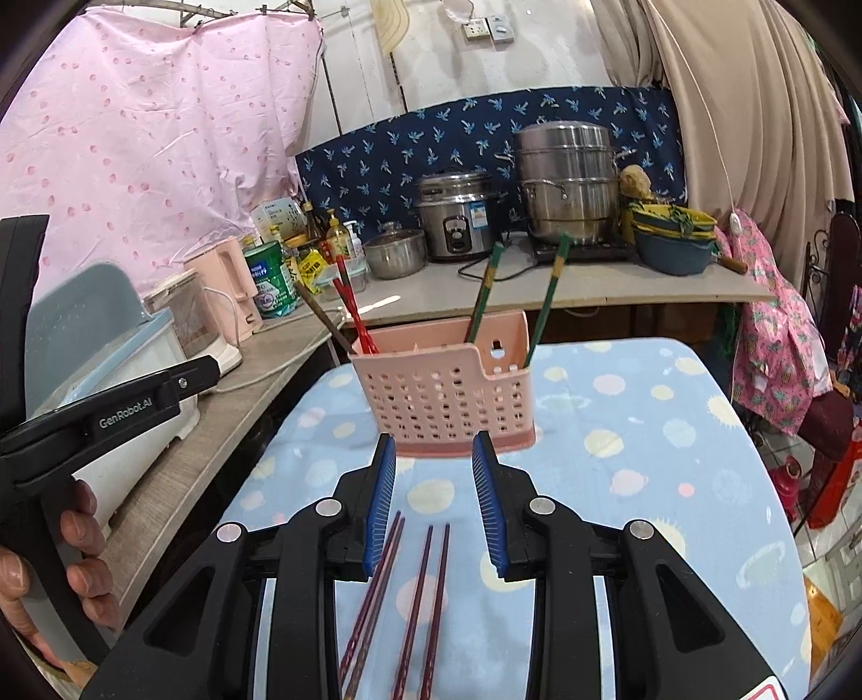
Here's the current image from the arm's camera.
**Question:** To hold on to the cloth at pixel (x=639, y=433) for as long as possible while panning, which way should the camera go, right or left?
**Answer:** Right.

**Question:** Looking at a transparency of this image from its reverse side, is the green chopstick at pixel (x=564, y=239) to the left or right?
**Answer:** Left.

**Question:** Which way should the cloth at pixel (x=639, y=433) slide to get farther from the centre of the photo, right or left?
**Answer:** Right.

